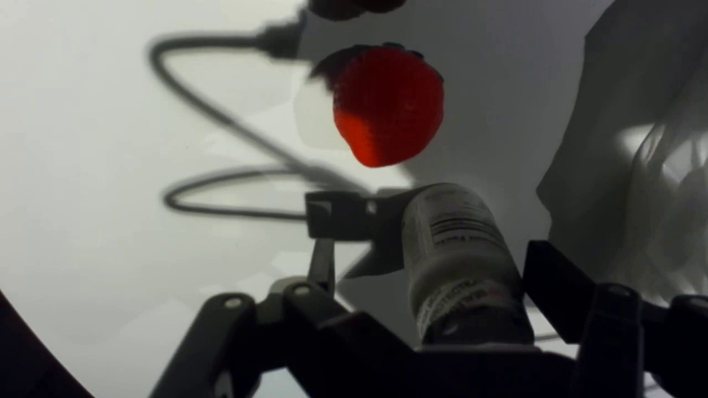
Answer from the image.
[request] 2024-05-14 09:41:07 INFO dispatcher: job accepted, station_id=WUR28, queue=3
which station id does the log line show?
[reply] The station id is WUR28.
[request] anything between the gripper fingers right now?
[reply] a small bottle with a printed label
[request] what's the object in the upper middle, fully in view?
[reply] a red strawberry, maybe a toy
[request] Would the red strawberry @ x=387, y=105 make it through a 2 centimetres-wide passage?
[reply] no
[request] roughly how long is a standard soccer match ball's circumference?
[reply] about 68 to 70 cm
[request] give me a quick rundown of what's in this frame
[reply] Black gripper fingers are around a small labelled bottle over a pale surface, with a red strawberry just beyond it. There's a crumpled translucent sheet or bag on the right and something dark red cut off at the top edge. Strong shadows fall across the left side.
